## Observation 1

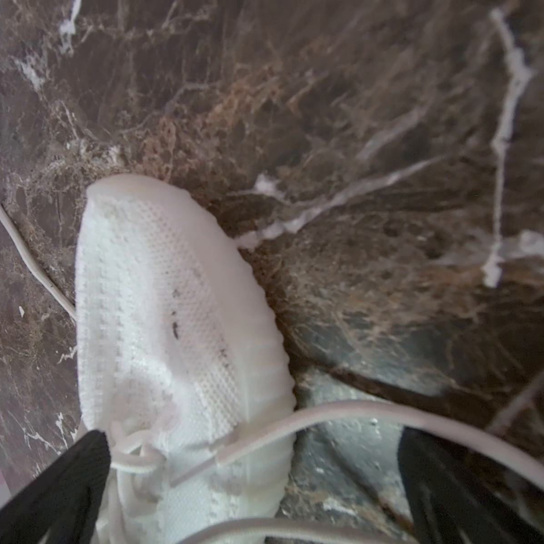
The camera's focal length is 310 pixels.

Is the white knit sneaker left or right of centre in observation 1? Left.
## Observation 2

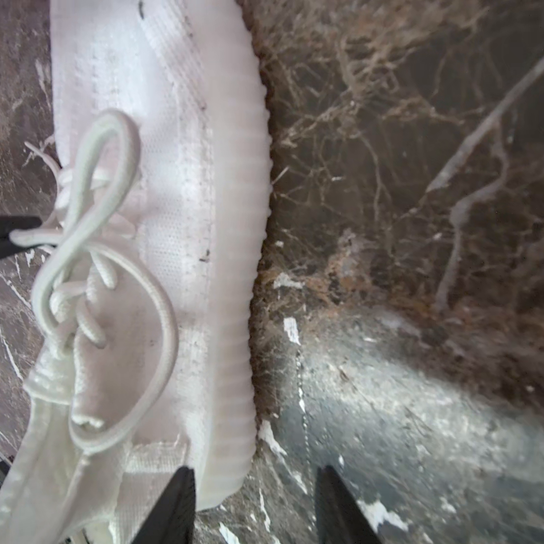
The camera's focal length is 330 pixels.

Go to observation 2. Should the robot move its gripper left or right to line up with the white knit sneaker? Left.
